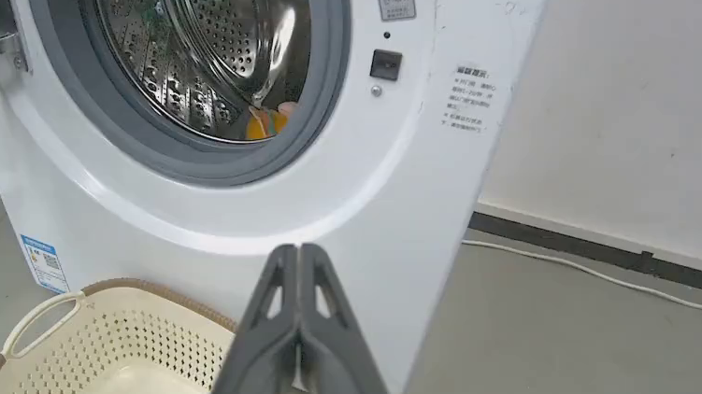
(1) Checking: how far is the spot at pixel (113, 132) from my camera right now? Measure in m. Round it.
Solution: 0.50 meters
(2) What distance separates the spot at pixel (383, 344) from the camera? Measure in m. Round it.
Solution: 0.52 meters
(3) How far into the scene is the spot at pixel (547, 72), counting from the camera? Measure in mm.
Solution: 852 millimeters
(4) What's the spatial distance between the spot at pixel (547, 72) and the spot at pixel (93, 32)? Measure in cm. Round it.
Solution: 72 centimeters
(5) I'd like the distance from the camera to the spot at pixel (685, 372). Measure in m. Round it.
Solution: 0.79 meters
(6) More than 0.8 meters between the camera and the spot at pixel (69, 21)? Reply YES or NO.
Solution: NO
